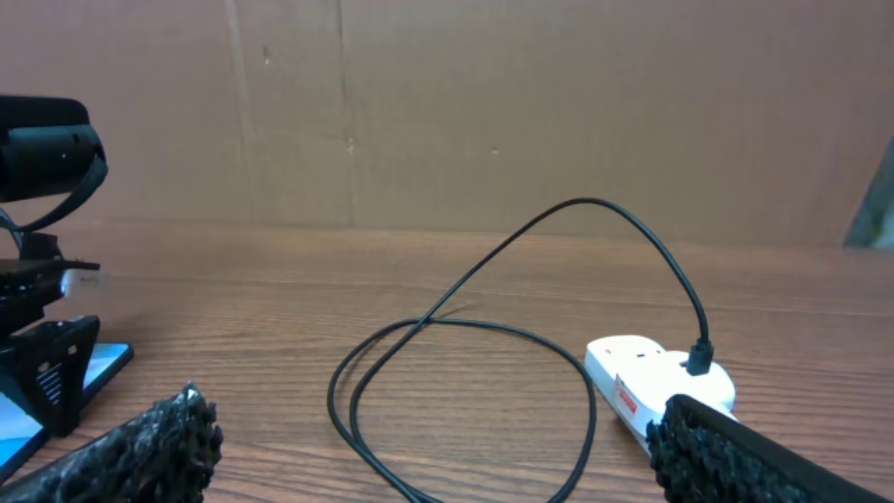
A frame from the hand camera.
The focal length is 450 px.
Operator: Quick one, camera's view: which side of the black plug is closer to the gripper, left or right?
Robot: left
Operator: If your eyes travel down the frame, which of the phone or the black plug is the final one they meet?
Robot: the phone
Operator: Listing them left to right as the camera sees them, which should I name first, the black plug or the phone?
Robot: the phone
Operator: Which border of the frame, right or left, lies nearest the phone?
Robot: left
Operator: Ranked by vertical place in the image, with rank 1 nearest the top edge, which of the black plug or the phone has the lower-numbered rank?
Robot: the black plug
